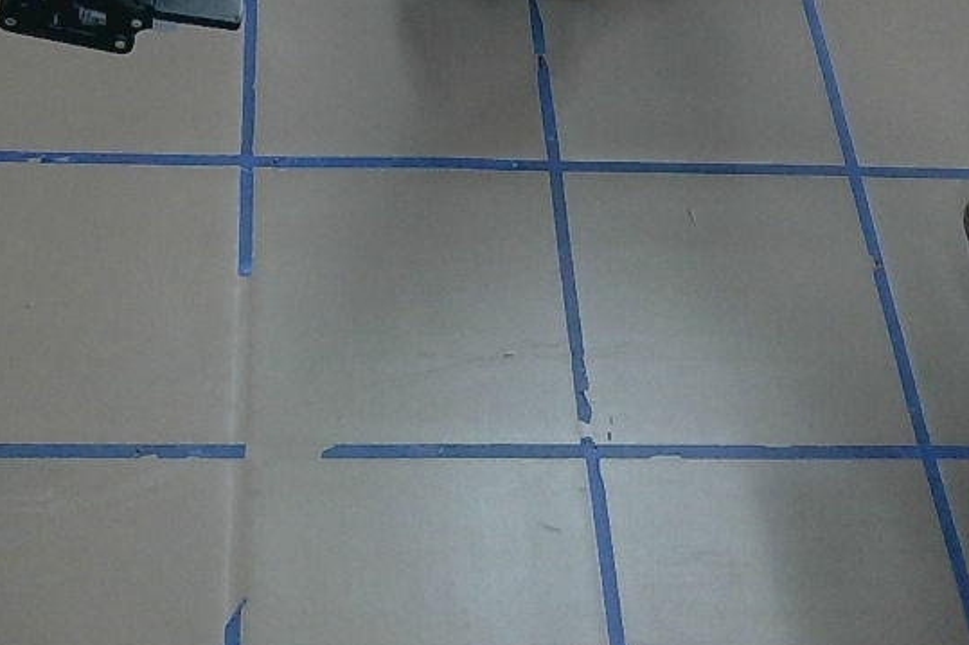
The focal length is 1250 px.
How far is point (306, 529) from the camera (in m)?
0.829
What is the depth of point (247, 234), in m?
0.940
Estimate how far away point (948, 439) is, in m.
0.875
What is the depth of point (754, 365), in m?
0.904
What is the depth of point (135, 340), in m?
0.893
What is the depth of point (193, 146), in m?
0.976
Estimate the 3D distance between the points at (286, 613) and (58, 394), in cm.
22.0
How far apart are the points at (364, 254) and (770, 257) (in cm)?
30.9
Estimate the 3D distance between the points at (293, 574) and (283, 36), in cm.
44.5
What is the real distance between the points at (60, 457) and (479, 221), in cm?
35.2
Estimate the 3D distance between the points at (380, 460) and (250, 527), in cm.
9.8
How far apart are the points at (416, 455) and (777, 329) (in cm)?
28.7
